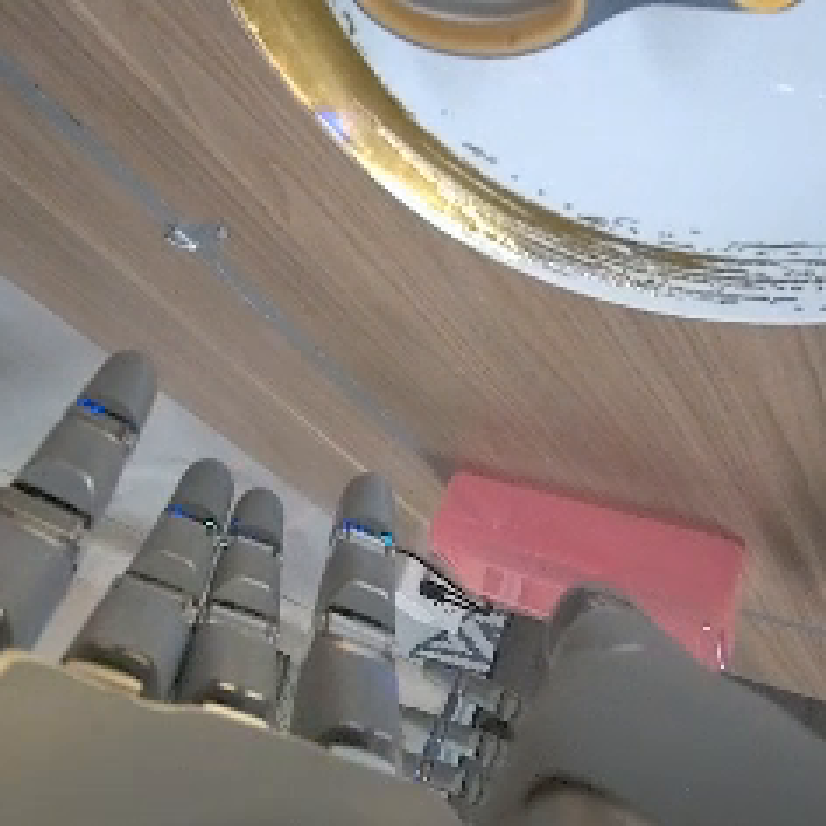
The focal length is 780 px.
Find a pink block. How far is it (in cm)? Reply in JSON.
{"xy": [533, 540], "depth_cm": 53.4}
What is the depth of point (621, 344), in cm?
34.2
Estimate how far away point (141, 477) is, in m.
0.752
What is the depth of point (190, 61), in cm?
29.3
